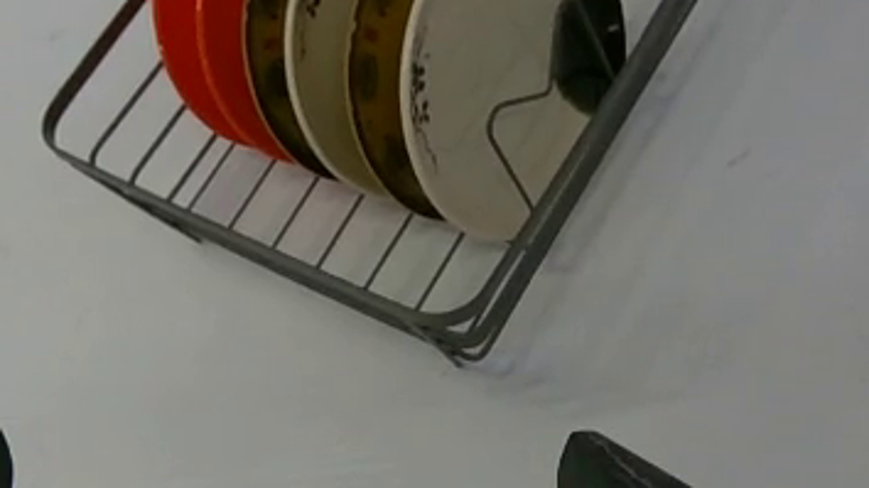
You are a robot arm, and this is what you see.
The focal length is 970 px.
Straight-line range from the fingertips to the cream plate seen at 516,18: 336 millimeters.
